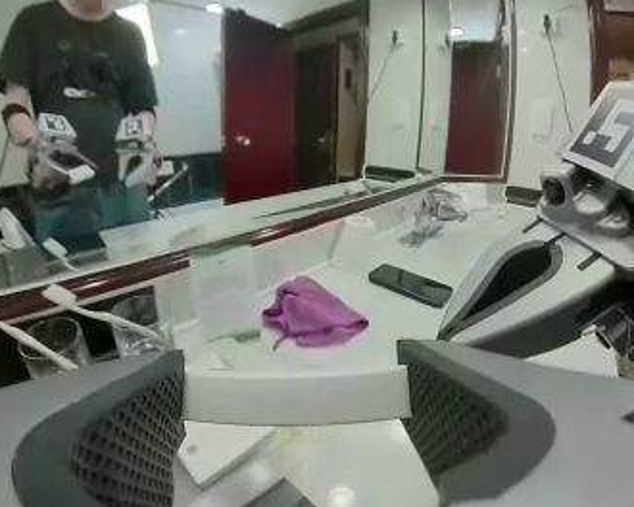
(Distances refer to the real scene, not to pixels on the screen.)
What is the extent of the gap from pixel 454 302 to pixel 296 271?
0.453 metres

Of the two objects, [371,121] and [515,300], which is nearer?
[515,300]

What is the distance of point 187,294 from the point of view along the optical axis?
0.425 m

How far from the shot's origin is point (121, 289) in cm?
34.5

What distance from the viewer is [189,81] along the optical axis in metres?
1.843

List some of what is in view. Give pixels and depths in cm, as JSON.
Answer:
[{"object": "white packet", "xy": [292, 392], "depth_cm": 8.5}]

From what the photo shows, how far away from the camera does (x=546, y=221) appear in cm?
17.2

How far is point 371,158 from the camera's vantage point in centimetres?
173.6

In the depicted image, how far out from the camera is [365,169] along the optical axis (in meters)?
1.792

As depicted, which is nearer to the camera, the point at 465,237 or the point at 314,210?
the point at 314,210

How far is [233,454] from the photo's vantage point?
0.225 metres

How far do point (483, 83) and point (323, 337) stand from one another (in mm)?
1454

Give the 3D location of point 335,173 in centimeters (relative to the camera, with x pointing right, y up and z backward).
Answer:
(21.1, 88.3, -313.0)

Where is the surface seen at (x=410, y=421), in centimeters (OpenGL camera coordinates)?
(3.0, -5.4, -8.7)

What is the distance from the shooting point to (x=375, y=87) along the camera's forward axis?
1.550m

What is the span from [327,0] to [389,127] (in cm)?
102.3

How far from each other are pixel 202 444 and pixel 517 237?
0.987ft
